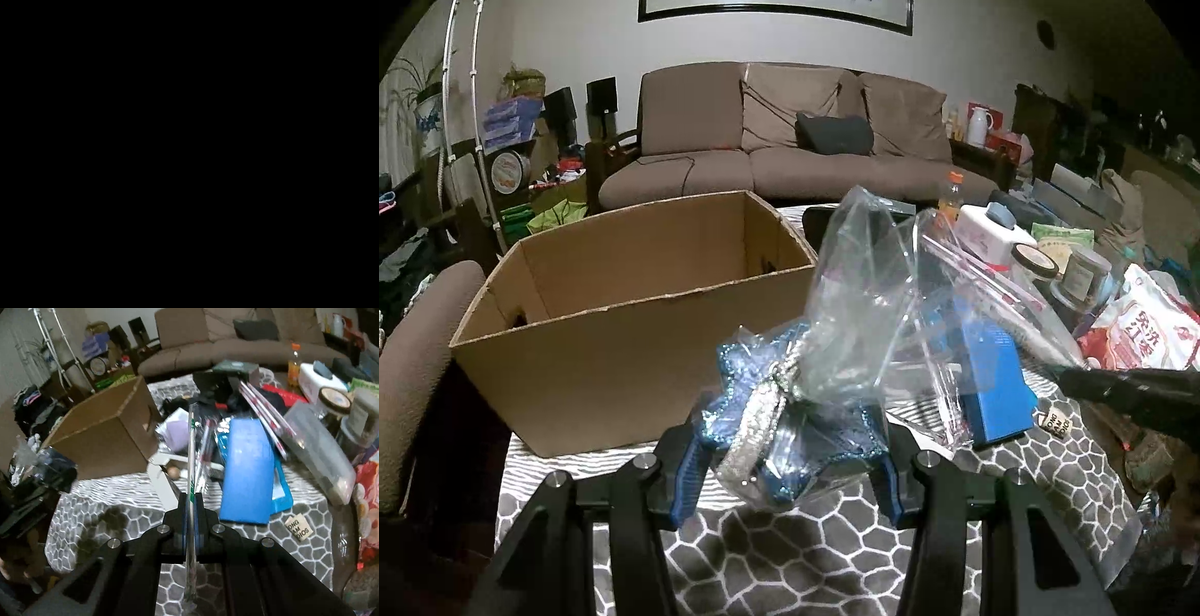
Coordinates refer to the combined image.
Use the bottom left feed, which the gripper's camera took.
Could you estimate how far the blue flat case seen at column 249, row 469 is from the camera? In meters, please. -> The range from the camera to the blue flat case seen at column 249, row 469 is 0.223 meters.
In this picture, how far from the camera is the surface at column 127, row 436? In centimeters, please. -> The surface at column 127, row 436 sits 26.5 centimeters from the camera.
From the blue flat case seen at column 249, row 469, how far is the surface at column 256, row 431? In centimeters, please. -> The estimated distance from the surface at column 256, row 431 to the blue flat case seen at column 249, row 469 is 6.3 centimeters.
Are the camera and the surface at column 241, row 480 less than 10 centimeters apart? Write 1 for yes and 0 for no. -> 0
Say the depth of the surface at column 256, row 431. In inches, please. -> The surface at column 256, row 431 is at a depth of 9.2 inches.
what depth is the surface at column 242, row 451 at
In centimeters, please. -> The surface at column 242, row 451 lies at roughly 23.3 centimeters from the camera.
